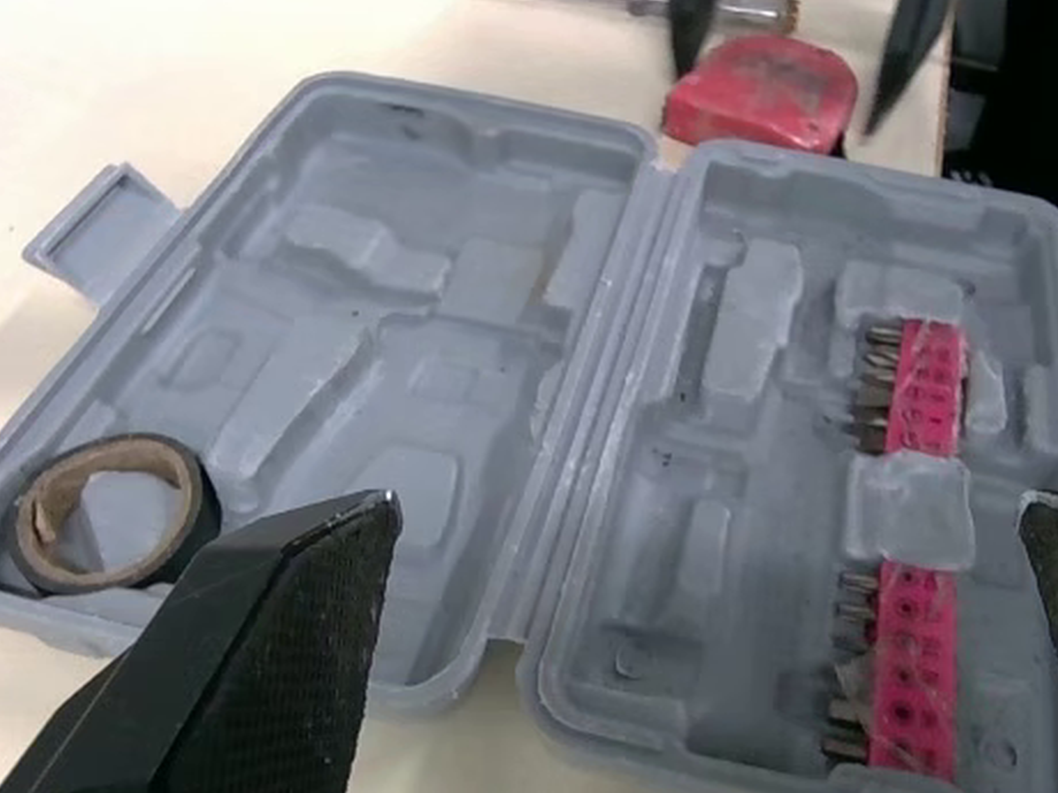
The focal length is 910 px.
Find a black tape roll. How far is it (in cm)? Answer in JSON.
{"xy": [44, 504], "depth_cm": 19.8}
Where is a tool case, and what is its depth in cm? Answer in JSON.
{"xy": [454, 302], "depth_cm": 25.0}
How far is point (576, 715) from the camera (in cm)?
16.5
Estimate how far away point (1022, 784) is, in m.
0.178
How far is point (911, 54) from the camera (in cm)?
31.2
